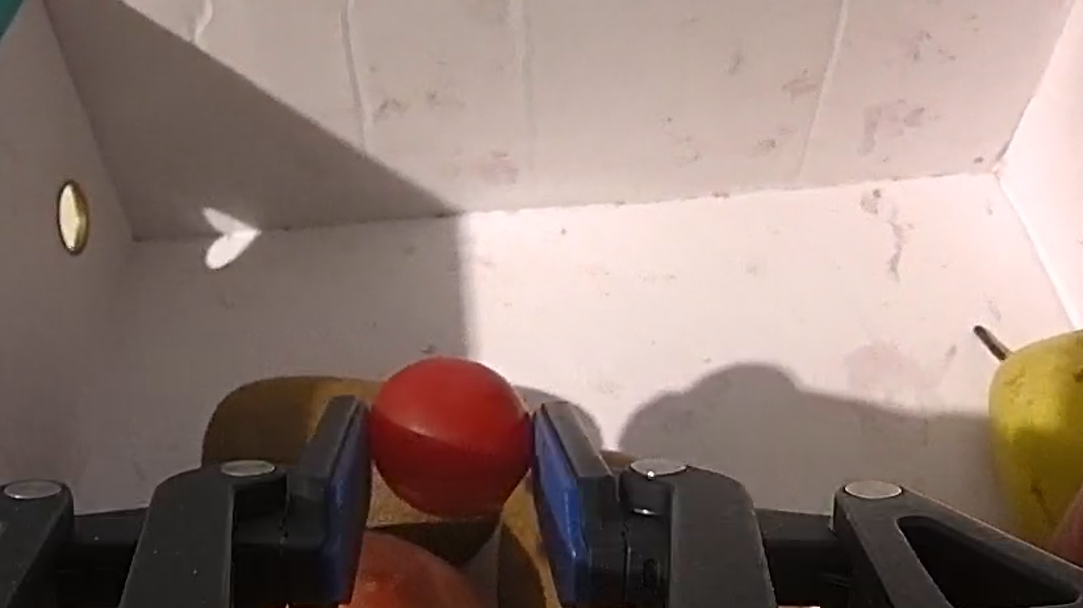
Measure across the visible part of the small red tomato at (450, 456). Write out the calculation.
True span ≈ 2.3 cm
Opposite edges: (450, 357), (450, 516)
Span in the image = 516 − 357 = 159 px
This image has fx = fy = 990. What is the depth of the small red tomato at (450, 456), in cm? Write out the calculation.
Depth = focal length × true span ÷ span in the image = 990 × 2.3 ÷ 159 = 14.3 cm
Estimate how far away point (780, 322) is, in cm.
25.4
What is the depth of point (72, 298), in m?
0.240
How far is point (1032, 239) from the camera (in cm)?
26.6
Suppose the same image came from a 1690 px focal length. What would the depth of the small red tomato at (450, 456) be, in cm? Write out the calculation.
Depth = focal length × true span ÷ span in the image = 1690 × 2.3 ÷ 159 = 24.4 cm
